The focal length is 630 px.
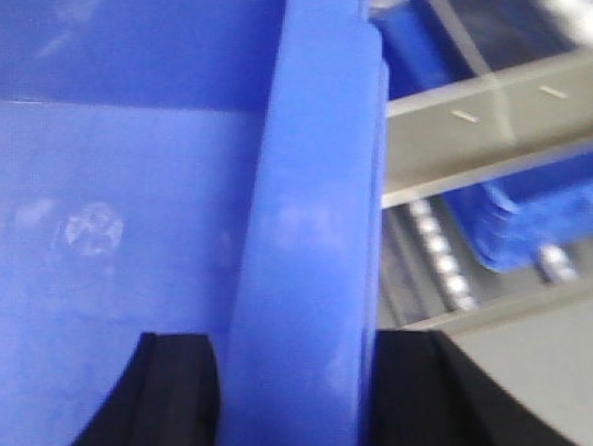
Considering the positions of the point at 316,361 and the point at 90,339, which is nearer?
the point at 316,361

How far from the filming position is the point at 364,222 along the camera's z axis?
0.116 m

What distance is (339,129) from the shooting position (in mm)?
122

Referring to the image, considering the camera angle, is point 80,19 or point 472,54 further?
point 472,54

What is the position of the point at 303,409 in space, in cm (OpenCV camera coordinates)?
(0.1, 3.0, 10.1)

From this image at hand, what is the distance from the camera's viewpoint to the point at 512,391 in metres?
1.012

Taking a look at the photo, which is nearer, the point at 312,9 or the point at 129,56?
the point at 312,9

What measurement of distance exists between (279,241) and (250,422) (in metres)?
0.032

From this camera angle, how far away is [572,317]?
1.051m

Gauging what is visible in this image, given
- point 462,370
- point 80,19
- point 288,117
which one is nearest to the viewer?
point 462,370

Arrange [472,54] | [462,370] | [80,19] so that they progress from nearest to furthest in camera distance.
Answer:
[462,370] < [80,19] < [472,54]

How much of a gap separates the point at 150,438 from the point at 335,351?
3.3 centimetres

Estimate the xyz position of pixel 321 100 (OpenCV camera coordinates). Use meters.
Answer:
(0.005, -0.025, 0.125)

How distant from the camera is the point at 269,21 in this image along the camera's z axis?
0.840 ft

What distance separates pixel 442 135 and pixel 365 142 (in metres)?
0.259

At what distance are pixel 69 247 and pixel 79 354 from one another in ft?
0.168

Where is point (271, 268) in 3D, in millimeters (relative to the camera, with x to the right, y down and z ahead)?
(-5, 8, 114)

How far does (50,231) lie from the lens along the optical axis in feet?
0.971

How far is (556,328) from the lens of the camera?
1045 millimetres

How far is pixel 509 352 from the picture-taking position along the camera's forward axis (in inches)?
40.26

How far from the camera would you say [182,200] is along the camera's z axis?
11.80 inches

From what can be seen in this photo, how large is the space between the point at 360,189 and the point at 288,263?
0.020m
